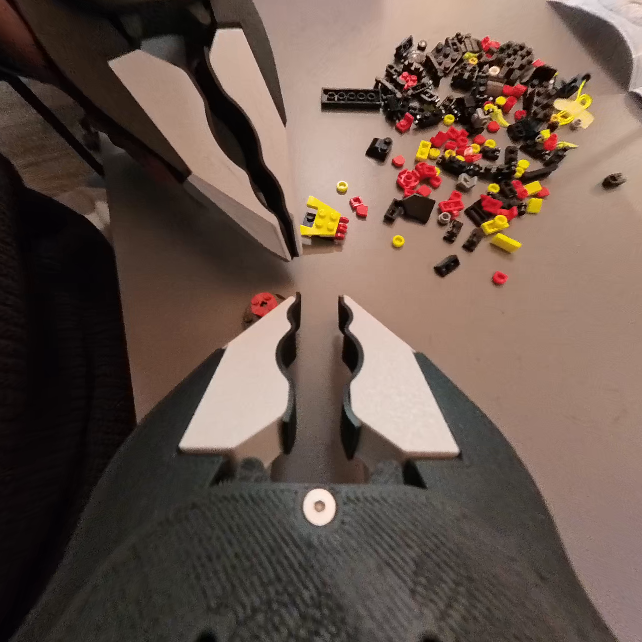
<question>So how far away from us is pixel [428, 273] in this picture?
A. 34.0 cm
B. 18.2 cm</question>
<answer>B.</answer>
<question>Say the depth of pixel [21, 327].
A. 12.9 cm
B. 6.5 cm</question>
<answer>A.</answer>
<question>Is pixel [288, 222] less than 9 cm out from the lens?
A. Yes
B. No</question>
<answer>B.</answer>
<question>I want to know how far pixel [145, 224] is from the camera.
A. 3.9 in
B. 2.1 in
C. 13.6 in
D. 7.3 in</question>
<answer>D.</answer>
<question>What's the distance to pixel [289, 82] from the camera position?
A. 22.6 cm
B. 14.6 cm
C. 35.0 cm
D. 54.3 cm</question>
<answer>A.</answer>
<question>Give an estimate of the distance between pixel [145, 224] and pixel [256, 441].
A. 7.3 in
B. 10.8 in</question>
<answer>A.</answer>
